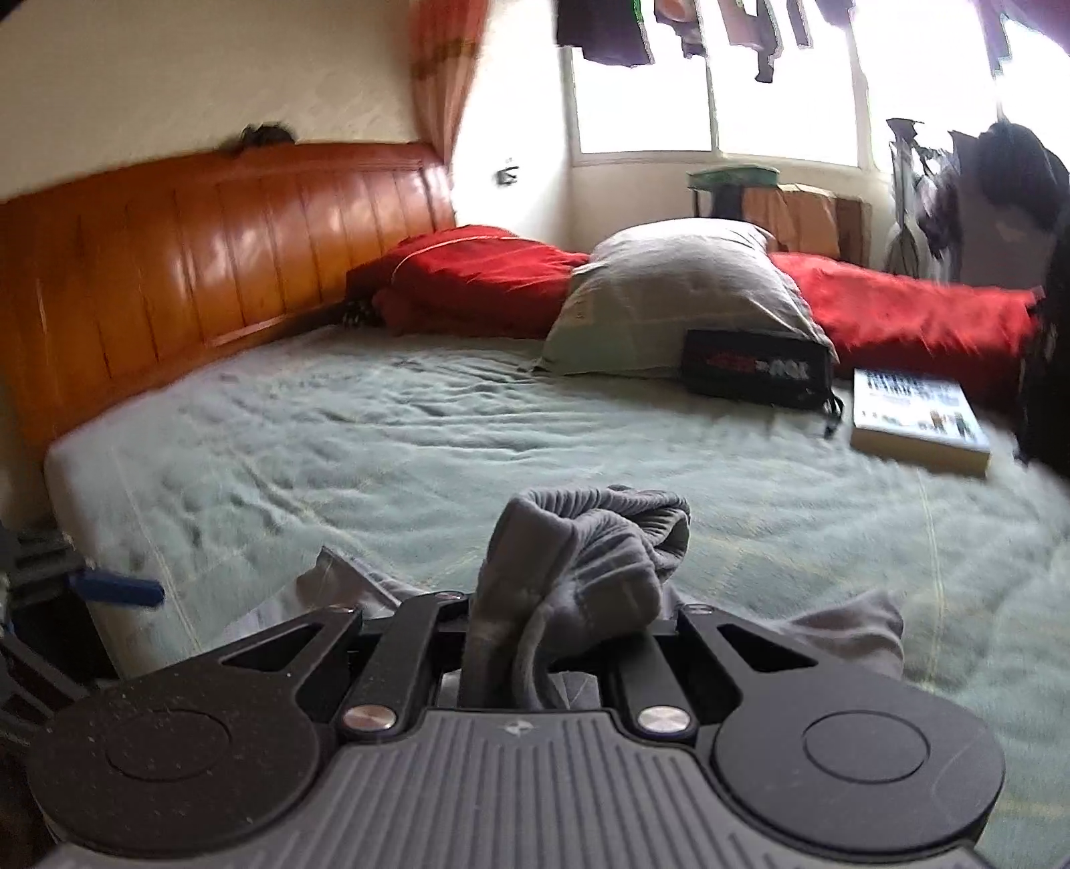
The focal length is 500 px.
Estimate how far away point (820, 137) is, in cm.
168.1
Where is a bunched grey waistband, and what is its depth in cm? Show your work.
Location: (589, 535)
Opposite edges: (476, 585), (659, 614)
Size in pixels = √((659 - 476)² + (614 - 585)²) = 185 px
Physical size ≈ 3.3 cm
Distance from the camera = focal length · physical size / size in pixels = 500 · 3.3 / 185 = 8.9 cm
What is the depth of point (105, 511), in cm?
43.2
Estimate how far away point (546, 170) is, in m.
2.260
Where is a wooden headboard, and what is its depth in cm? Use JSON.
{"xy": [201, 255], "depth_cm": 93.2}
